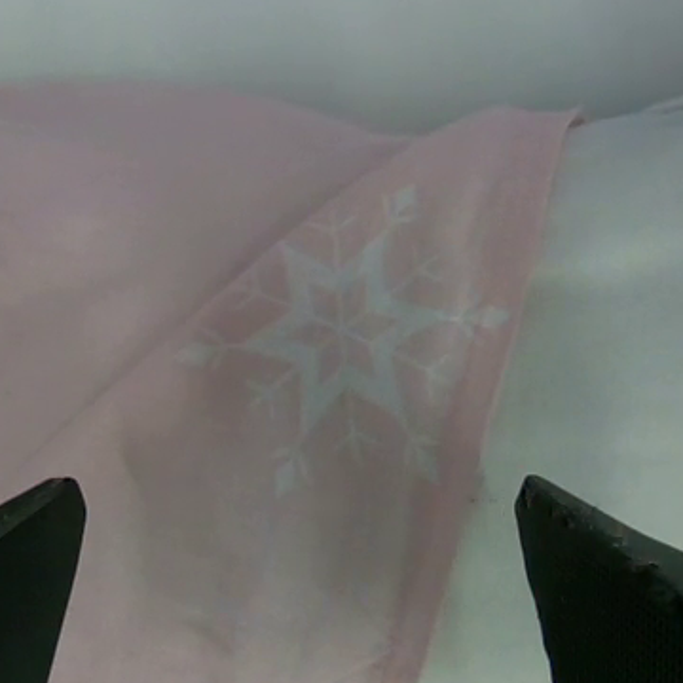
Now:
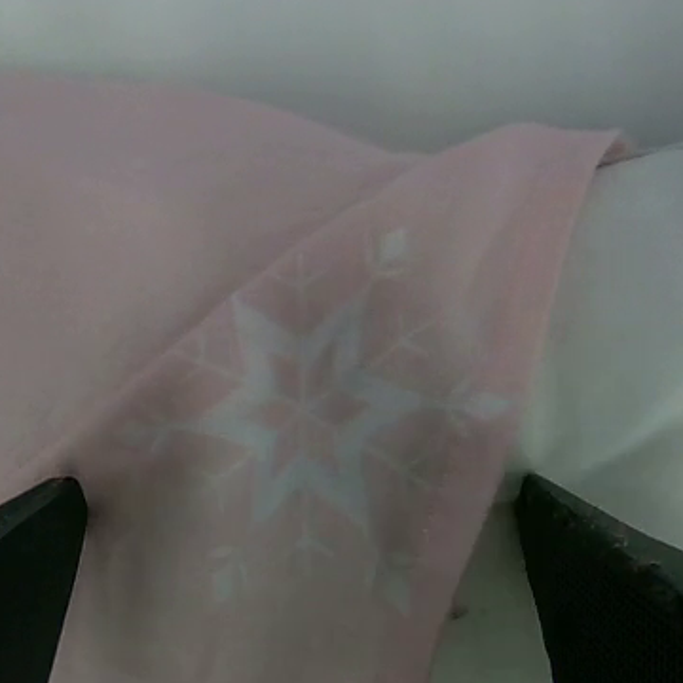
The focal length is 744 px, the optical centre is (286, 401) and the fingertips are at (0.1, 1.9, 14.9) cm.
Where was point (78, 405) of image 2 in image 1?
[145, 343]
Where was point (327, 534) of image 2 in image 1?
[370, 426]
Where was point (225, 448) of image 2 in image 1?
[275, 363]
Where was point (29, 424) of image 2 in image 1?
[108, 356]
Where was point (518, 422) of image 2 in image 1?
[518, 326]
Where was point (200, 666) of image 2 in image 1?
[258, 544]
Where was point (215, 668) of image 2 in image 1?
[271, 545]
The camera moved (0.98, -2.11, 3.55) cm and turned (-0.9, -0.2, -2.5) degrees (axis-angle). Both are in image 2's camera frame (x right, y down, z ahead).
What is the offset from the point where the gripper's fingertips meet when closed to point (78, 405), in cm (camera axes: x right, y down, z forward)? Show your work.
In image 1: (145, 343)
Lens distortion: small
With the camera's turn undone = (145, 343) rotated by (0.9, 0.2, 2.5) degrees = (150, 325)
Disparity in y = 325 - 405 = -80 px
Pixels from centre = 325 - 401 = -76 px
Depth = (focal length · move down - pixels from centre · move ahead) / disparity = (744 · (-2.11) - (-76) · 3.55) / (-80) = (-1569.84 - (-269.8)) / (-80) = -1300.04 / (-80) = 16.3 cm
Right of the camera = (x - centre x) · depth / focal length = (78 - 286) · 16.3 / 744 = -4.6 cm
Down from the camera = (y - centre y) · depth / focal length = (405 - 401) · 16.3 / 744 = 0.1 cm
From the fingertips = (right, down, depth) - fingertips = (-4.6, 0.1, 16.3) - (0.1, 1.9, 14.9) = (-4.7, -1.8, 1.4) cm
Would the fingertips close on that exact spot? no
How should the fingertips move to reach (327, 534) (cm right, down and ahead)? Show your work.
In image 1: (370, 426)
Lens distortion: small
With the camera's turn undone = (370, 426) rotated by (0.9, 0.2, 2.5) degrees = (372, 418)
Disparity in y = 418 - 534 = -116 px
Pixels from centre = 418 - 401 = 17 px
Depth = (focal length · move down - pixels from centre · move ahead) / disparity = (744 · (-2.11) - 17 · 3.55) / (-116) = (-1569.84 - 60.35) / (-116) = -1630.19 / (-116) = 14.1 cm
Right of the camera = (x - centre x) · depth / focal length = (327 - 286) · 14.1 / 744 = 0.8 cm
Down from the camera = (y - centre y) · depth / focal length = (534 - 401) · 14.1 / 744 = 2.5 cm
From the fingertips = (right, down, depth) - fingertips = (0.8, 2.5, 14.1) - (0.1, 1.9, 14.9) = (0.7, 0.6, -0.8) cm
Would the fingertips close on that exact spot? yes
